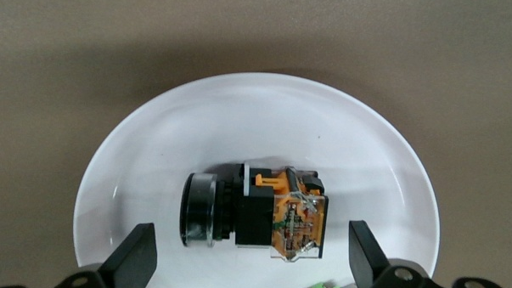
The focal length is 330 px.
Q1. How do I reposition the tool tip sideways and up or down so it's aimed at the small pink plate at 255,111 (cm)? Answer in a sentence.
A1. The alignment correction needed for the small pink plate at 255,111 in the gripper frame is 0.2 centimeters right and 5.8 centimeters up.

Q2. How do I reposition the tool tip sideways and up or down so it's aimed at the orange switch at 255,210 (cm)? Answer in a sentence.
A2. The alignment correction needed for the orange switch at 255,210 in the gripper frame is 0.2 centimeters right and 1.6 centimeters up.

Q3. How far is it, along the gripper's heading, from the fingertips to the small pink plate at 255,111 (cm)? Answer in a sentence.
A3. For the fingertips to be even with the small pink plate at 255,111, the arm must advance 0.5 centimeters.

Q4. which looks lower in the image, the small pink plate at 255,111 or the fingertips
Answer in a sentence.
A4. The fingertips are lower in the image.

